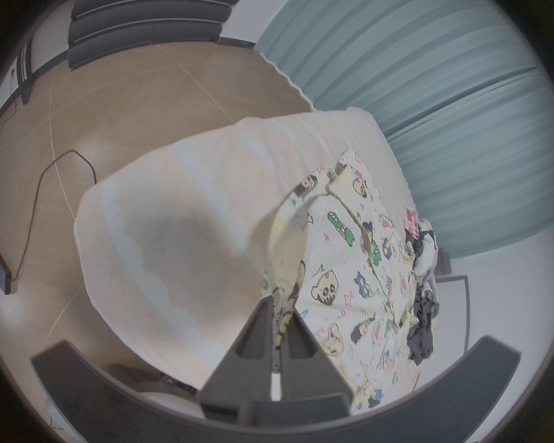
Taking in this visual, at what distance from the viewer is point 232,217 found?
0.413 feet

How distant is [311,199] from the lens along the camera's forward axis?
18.0 cm

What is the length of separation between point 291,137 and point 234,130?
0.093 m

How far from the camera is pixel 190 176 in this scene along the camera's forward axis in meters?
0.116

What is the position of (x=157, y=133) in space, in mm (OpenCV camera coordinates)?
(-486, -360, 465)

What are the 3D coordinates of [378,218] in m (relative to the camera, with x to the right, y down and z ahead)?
(0.235, -0.006, 0.313)

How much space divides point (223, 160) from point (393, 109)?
1.555m

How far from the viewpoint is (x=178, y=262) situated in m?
0.094

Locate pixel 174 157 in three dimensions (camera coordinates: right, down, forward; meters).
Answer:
(-0.093, -0.058, 0.116)

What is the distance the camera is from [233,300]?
0.351 feet

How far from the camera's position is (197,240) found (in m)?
0.105

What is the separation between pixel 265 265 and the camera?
5.06 inches

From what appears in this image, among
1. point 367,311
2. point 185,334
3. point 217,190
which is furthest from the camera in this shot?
point 367,311

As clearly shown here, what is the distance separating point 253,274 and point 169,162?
123mm

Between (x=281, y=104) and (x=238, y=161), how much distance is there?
3.982 ft

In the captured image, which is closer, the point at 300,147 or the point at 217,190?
the point at 217,190

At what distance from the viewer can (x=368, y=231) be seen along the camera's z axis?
0.226 meters

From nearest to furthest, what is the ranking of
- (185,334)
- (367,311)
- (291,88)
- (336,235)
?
(185,334) < (336,235) < (367,311) < (291,88)

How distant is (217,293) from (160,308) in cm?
4.2

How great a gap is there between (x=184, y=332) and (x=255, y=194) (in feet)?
0.425

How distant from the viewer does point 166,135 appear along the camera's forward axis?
1.594 ft

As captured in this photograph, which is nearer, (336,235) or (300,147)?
(336,235)

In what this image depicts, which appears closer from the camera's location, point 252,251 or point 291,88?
point 252,251
